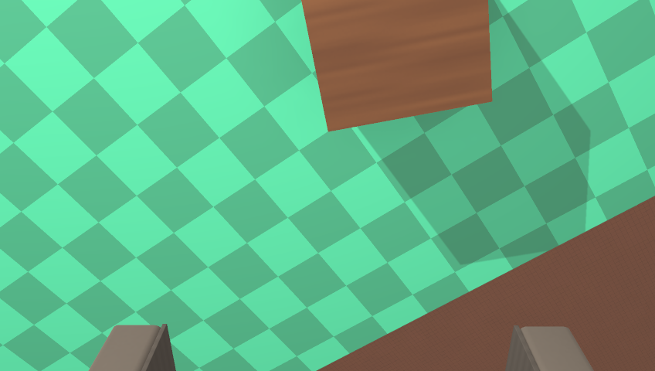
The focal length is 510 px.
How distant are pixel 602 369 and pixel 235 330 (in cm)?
116.3

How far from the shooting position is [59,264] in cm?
25.9

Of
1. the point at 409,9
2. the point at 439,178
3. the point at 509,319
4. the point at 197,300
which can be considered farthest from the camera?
the point at 509,319

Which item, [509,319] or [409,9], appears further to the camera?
[509,319]

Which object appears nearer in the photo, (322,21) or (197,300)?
(322,21)

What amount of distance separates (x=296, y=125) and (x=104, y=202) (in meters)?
0.101

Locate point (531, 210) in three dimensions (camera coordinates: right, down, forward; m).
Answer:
(0.100, 0.012, 0.248)

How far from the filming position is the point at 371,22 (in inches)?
6.03

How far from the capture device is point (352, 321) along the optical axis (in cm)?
27.9

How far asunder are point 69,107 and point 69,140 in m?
0.016

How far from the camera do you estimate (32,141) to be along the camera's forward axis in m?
0.228

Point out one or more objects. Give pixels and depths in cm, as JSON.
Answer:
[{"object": "block", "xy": [398, 57], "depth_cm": 15.8}]

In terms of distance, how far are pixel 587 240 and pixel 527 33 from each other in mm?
912

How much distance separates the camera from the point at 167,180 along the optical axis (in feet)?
0.779

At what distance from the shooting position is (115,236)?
25.1cm

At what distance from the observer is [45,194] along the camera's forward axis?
0.240m

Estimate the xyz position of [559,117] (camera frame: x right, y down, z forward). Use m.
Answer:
(0.104, -0.030, 0.226)

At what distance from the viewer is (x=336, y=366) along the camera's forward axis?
1.142 m
